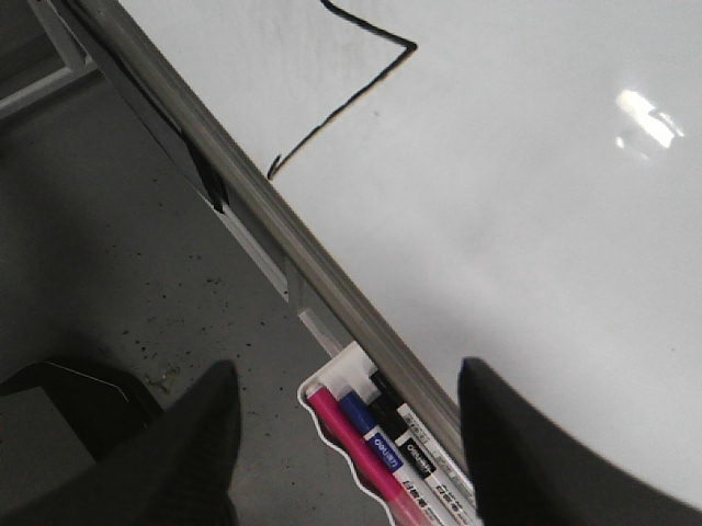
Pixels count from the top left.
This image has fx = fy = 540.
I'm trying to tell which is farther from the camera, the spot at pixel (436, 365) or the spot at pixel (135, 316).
the spot at pixel (135, 316)
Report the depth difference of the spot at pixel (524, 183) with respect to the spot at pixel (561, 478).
about 13.5 centimetres
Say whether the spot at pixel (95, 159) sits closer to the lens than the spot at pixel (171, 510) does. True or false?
false
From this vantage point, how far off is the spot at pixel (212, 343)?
about 106.5 centimetres
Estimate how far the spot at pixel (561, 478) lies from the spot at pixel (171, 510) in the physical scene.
about 5.2 centimetres
